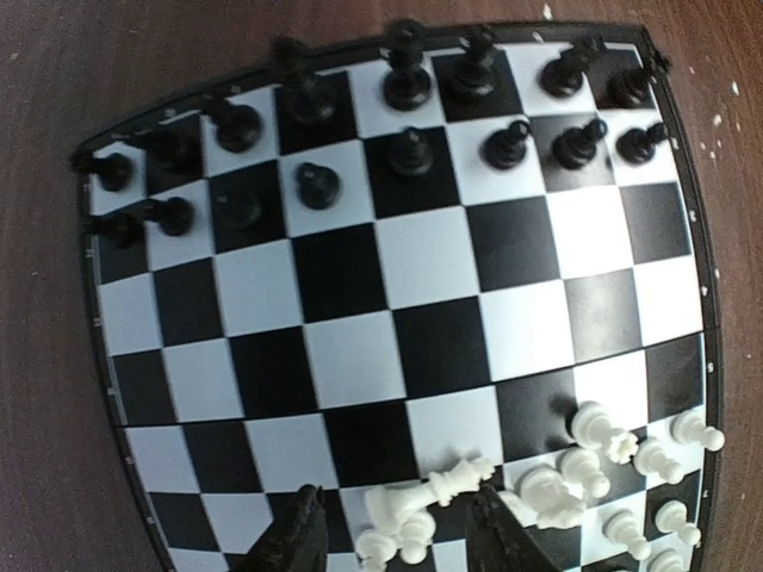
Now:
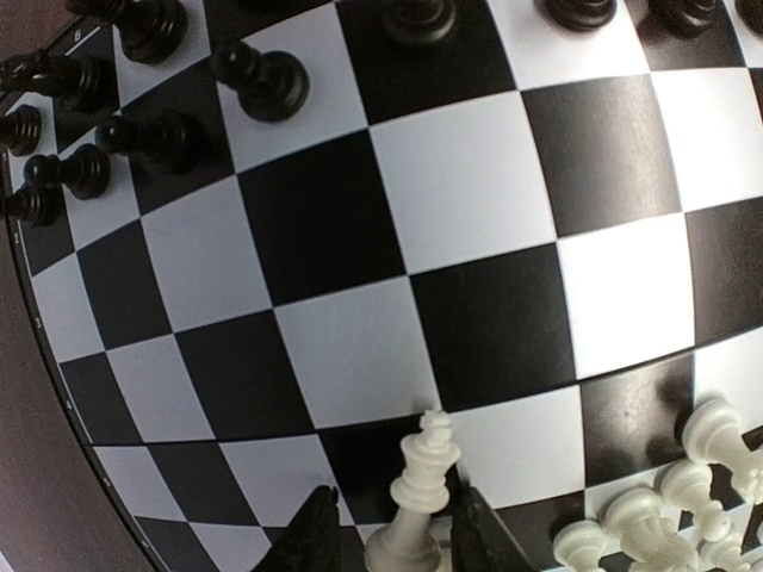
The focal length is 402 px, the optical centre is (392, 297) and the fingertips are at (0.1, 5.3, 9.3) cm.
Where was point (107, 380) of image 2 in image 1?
[157, 371]
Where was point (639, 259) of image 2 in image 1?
[533, 307]
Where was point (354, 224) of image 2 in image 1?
[360, 277]
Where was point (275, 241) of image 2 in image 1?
[309, 283]
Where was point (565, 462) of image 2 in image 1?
[488, 442]
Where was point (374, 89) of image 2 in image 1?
[381, 198]
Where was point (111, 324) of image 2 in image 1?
[172, 328]
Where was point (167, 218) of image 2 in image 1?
[234, 259]
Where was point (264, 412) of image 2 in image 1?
[283, 398]
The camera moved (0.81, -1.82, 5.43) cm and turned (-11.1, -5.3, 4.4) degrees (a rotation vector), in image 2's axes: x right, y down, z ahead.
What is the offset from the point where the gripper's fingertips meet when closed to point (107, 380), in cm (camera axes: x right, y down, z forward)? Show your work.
In image 1: (157, 371)
Lens distortion: too large to triangulate
Estimated depth ≈ 10.3 cm
Right of the camera ≈ -9.0 cm
Down from the camera ≈ 2.6 cm
From the fingertips = (right, down, depth) − fingertips = (-9.0, 2.6, 10.3) − (0.1, 5.3, 9.3) = (-9.1, -2.7, 1.0) cm
Is that point where the fingertips would close? no
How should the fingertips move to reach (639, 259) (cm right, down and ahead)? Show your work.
In image 1: (533, 307)
Lens distortion: too large to triangulate
Estimated depth ≈ 7.5 cm
Right of the camera ≈ 5.3 cm
Down from the camera ≈ -0.8 cm
From the fingertips = (right, down, depth) − fingertips = (5.3, -0.8, 7.5) − (0.1, 5.3, 9.3) = (5.2, -6.1, -1.8) cm
Is that point where the fingertips would close? no
